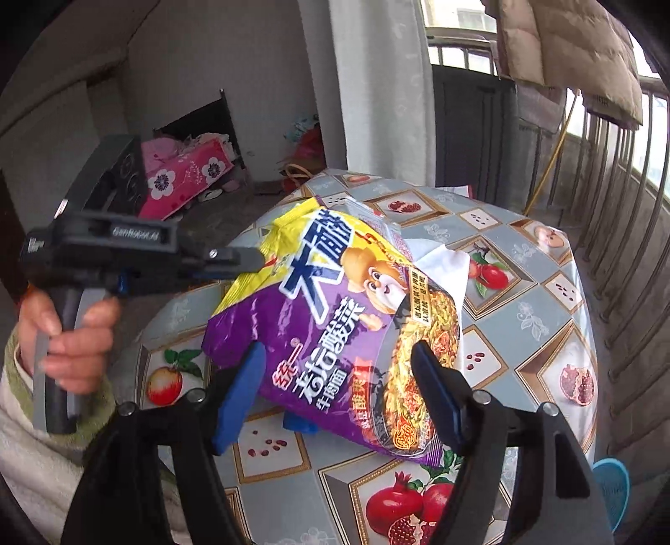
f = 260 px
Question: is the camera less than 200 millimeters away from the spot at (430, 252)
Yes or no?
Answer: No.

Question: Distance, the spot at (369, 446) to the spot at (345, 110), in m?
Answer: Approx. 0.885 meters.

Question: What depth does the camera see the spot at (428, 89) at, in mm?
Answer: Approx. 696 millimeters.

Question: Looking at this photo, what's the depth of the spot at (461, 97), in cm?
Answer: Approx. 67.9 centimeters.

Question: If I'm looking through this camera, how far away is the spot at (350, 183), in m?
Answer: Approx. 0.589 meters.

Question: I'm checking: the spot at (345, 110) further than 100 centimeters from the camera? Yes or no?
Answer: No.

